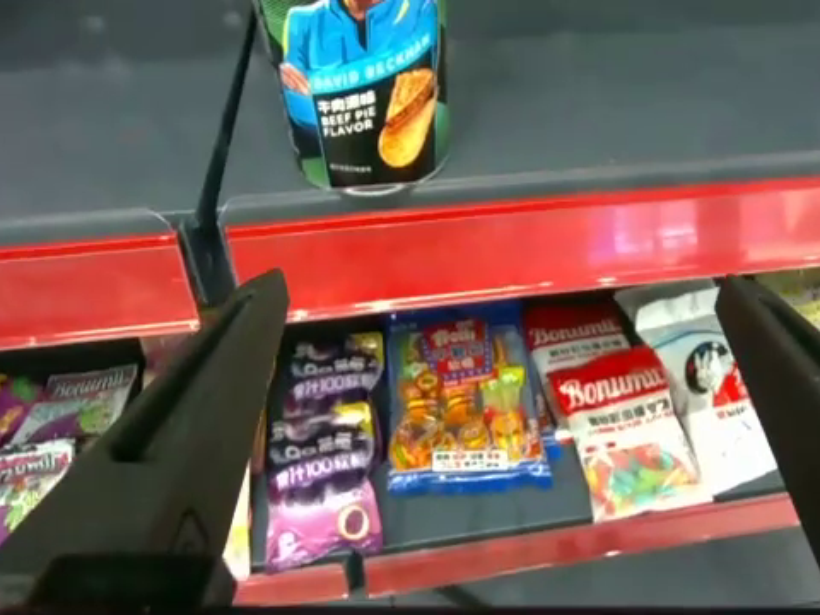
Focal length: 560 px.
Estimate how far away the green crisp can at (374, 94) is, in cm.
19.8
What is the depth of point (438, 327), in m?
0.633
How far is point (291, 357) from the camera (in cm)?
63.1
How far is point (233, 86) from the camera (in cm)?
27.3
